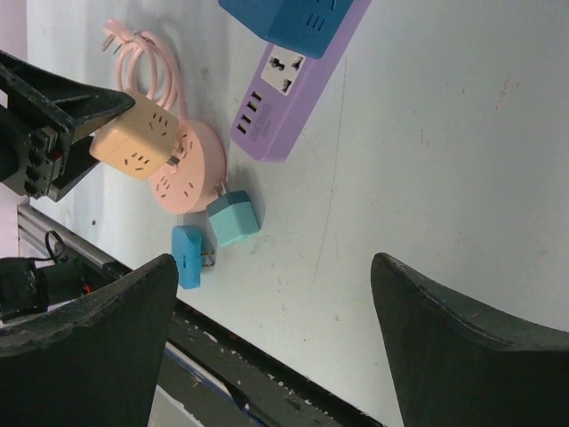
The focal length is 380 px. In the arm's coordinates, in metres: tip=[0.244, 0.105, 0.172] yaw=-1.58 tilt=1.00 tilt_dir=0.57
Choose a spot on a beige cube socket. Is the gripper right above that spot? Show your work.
Beige cube socket: pixel (133, 142)
Where the gripper would land: (424, 220)
Offset right in the image ≈ -0.220 m
Offset up in the image ≈ 0.063 m
Image right, in the arm's axes = (cos(yaw), sin(yaw)) = (cos(-1.58), sin(-1.58)) = (-0.009, -1.000)
Image up, in the arm's axes = (-sin(yaw), cos(yaw)) = (1.000, -0.009)
Move = offset right * image right + offset up * image up = -0.220 * (-0.009, -1.000) + 0.063 * (1.000, -0.009) = (0.065, 0.219) m
Target = tip + move = (0.244, 0.105) + (0.065, 0.219) = (0.309, 0.324) m
Distance to move = sqrt(0.065^2 + 0.219^2) = 0.228 m
Lined up (within 0.02 m)? 0.228 >= 0.02, so no
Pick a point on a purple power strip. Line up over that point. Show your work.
Purple power strip: pixel (275, 113)
Where the gripper would land: (424, 220)
Offset right in the image ≈ -0.111 m
Offset up in the image ≈ 0.083 m
Image right, in the arm's axes = (cos(yaw), sin(yaw)) = (cos(-1.58), sin(-1.58)) = (-0.009, -1.000)
Image up, in the arm's axes = (-sin(yaw), cos(yaw)) = (1.000, -0.009)
Move = offset right * image right + offset up * image up = -0.111 * (-0.009, -1.000) + 0.083 * (1.000, -0.009) = (0.084, 0.110) m
Target = tip + move = (0.244, 0.105) + (0.084, 0.110) = (0.328, 0.215) m
Distance to move = sqrt(0.084^2 + 0.110^2) = 0.138 m
Lined up to begin with (within 0.02 m)? 0.138 >= 0.02, so no
